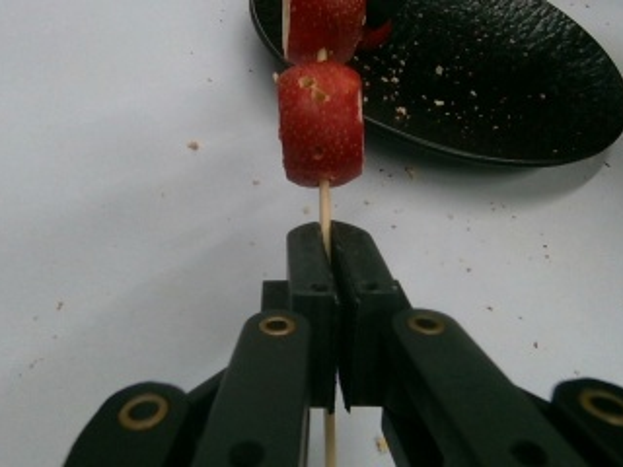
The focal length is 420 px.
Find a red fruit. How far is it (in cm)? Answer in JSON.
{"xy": [318, 86], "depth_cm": 9.0}
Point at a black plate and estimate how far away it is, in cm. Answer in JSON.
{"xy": [493, 84], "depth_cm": 23.0}
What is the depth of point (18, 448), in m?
0.107
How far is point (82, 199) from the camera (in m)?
0.156
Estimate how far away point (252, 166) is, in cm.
17.9
